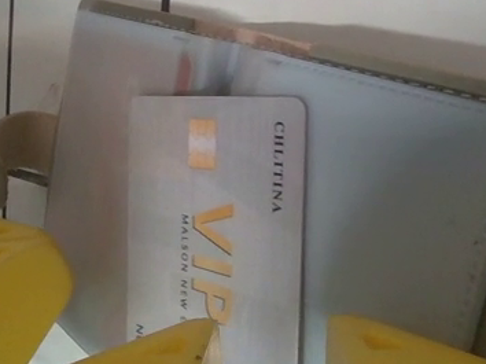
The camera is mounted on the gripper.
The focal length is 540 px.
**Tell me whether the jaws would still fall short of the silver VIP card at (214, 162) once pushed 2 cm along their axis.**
Yes

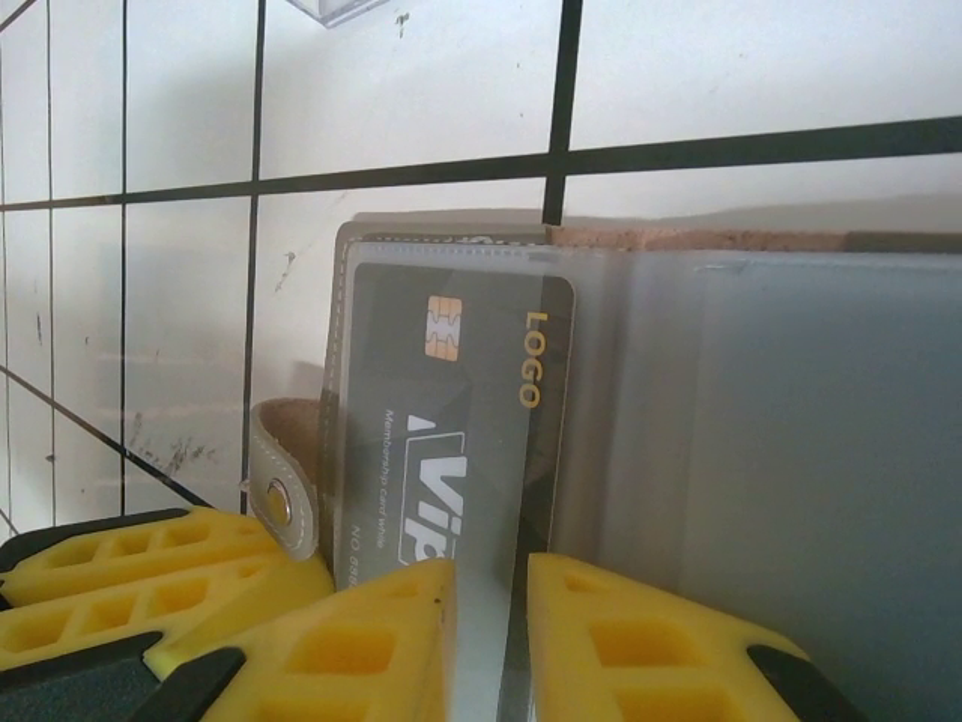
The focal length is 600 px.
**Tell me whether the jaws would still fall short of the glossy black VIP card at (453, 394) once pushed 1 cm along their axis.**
Yes

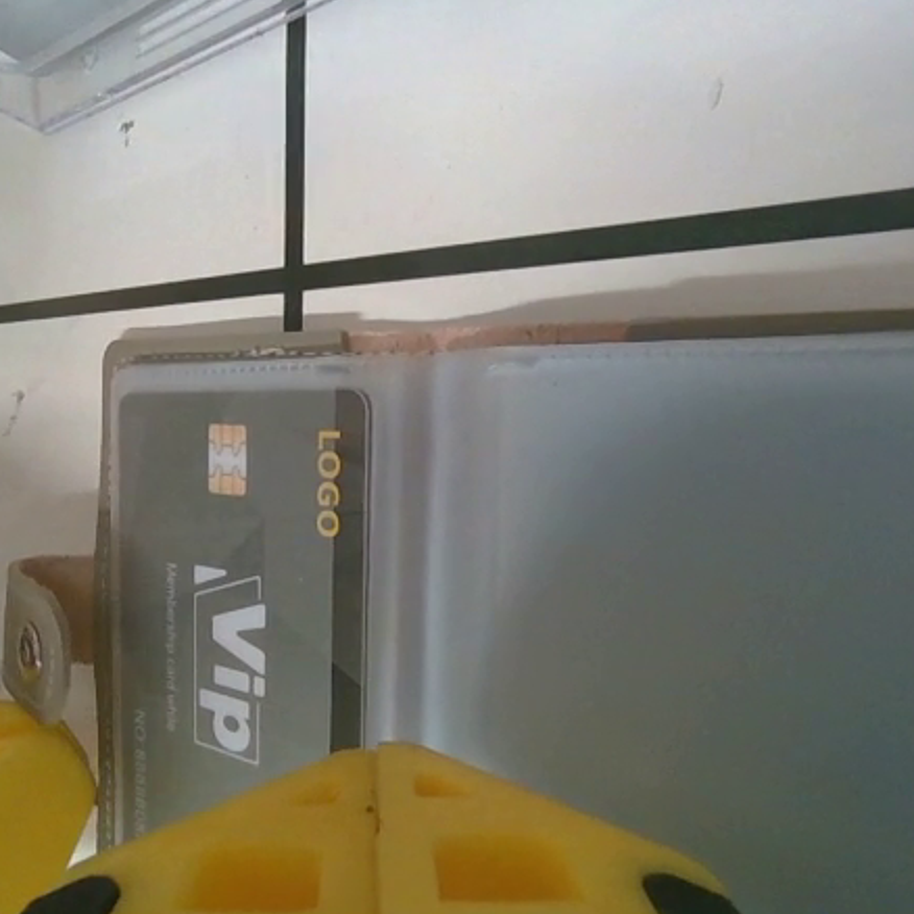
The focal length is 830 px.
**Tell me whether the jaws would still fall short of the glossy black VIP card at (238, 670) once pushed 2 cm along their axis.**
Yes

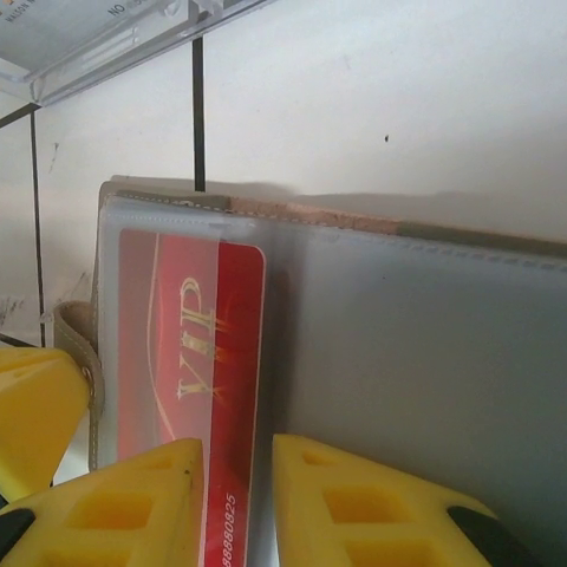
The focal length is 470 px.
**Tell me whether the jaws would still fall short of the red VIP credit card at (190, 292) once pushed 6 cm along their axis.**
No

